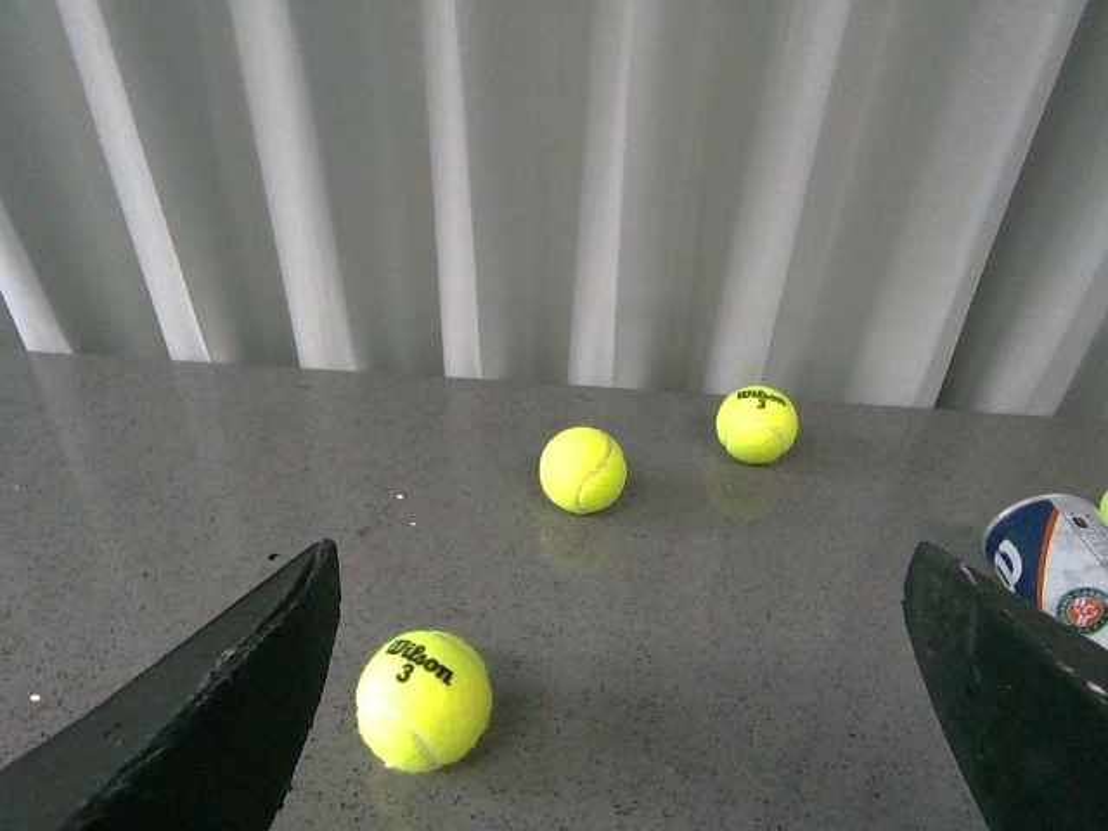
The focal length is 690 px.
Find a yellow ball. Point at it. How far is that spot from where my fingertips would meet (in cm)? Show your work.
Where the fingertips would meet: at (613, 571), depth ~ 10.2 cm
Yellow ball: at (426, 700), depth ~ 32.1 cm
Ahead = object depth - fingertip depth = 32.1 - 10.2 = 21.9 cm
Right of the fingertips ~ -6.8 cm
Down from the fingertips ~ 10.7 cm
Straight-line distance = sqrt(ahead**2 + right**2 + down**2) = sqrt(21.9**2 + (-6.8)**2 + 10.7**2) = 25.3 cm
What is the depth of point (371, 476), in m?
0.57
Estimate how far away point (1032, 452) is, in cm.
64.8
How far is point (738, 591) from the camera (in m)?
0.47
